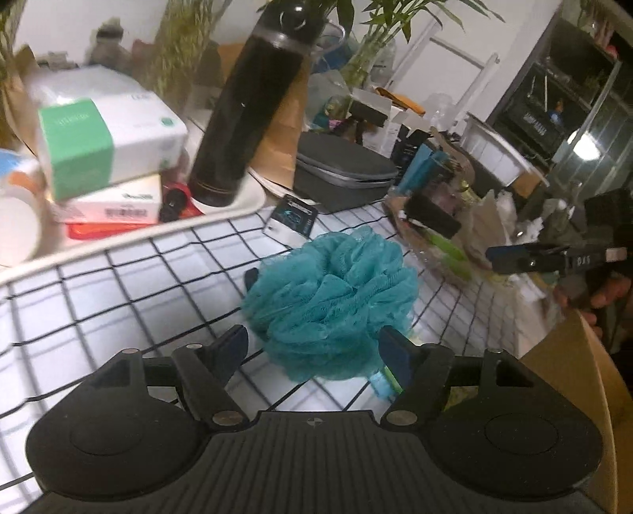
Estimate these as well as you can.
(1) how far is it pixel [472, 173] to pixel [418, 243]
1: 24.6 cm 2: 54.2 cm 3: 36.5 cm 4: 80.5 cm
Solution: 1
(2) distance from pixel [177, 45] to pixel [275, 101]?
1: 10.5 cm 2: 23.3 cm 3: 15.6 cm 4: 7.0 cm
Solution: 3
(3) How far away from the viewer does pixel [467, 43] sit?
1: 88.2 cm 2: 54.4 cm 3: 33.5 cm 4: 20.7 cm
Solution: 1
